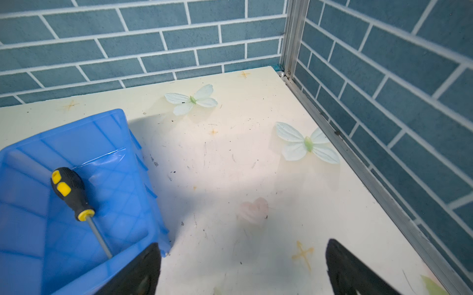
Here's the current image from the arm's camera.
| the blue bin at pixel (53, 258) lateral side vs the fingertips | left |
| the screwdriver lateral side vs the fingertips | left |
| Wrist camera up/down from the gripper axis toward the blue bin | down |
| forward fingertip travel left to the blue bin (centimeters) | 5.2 |
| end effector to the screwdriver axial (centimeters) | 10.4 |
